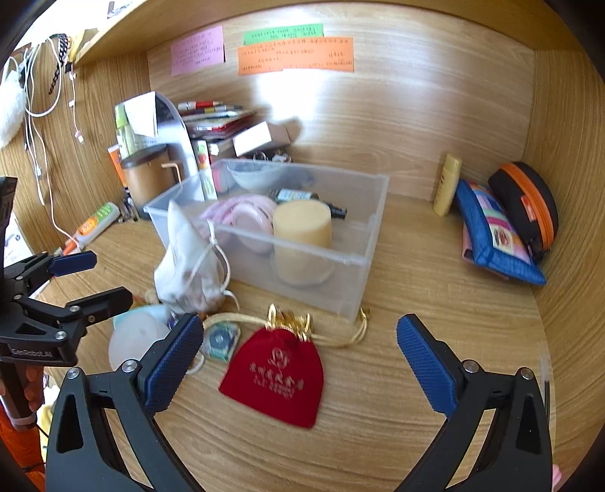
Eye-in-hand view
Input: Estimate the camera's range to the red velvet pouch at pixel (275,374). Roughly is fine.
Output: approx. 15 centimetres
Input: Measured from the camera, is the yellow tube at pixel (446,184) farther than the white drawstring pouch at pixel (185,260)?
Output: yes
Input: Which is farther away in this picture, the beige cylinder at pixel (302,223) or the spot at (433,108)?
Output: the spot at (433,108)
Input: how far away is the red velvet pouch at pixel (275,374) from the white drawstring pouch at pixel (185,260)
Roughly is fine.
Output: approx. 11 centimetres
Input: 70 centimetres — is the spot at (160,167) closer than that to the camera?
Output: yes
